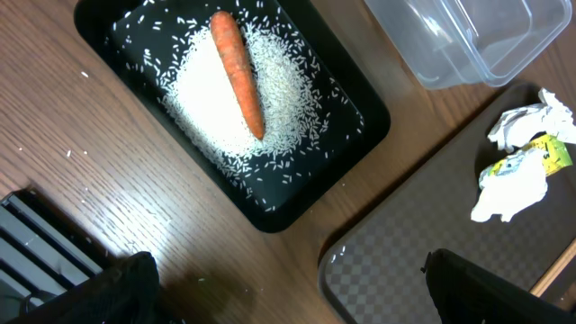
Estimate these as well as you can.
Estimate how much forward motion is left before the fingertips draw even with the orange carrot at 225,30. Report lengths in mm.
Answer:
236
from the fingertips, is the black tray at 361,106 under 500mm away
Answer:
yes
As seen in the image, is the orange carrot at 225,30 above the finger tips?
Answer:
yes
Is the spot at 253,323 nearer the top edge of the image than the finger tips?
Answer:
no
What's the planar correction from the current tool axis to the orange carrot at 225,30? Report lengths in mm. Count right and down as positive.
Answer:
-62, -64
